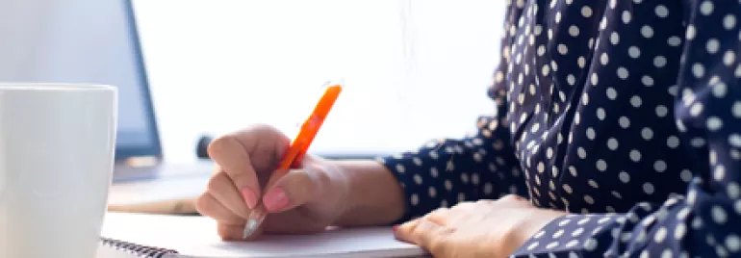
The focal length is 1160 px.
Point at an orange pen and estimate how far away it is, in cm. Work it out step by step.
Location: (296, 150)
Endpoints: (242, 237), (337, 85)
Span in the image = √((337 − 242)² + (237 − 85)²) = 179 px
Real span ≈ 12.5 cm
Distance from the camera = focal length × real span ÷ span in the image = 1160 × 12.5 ÷ 179 = 81.0 cm
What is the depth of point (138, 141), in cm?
114.6
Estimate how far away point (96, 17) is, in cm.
111.1
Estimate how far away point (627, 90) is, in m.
0.731
